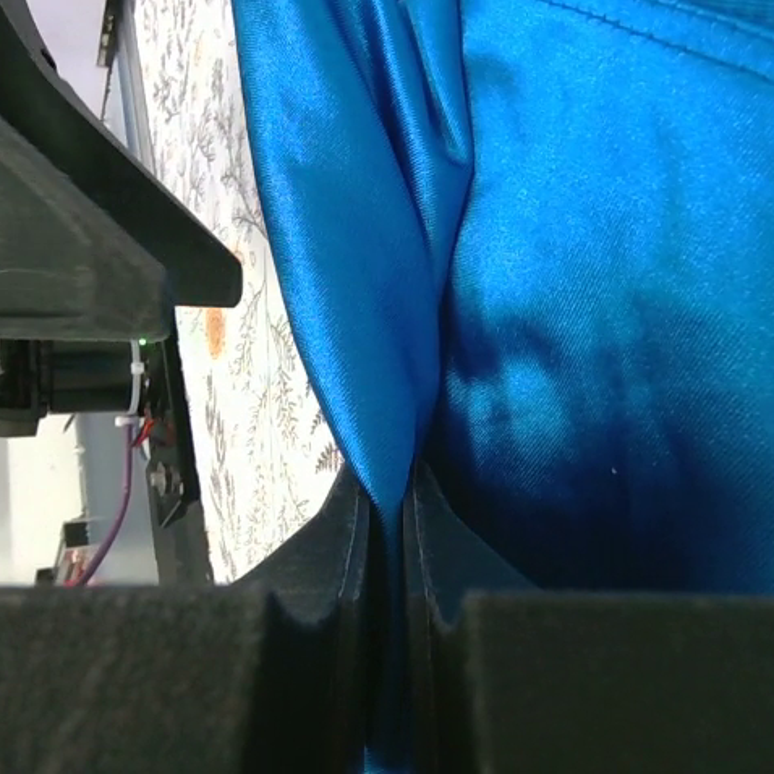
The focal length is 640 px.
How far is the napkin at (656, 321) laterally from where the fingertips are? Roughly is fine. Right: 0.04 m
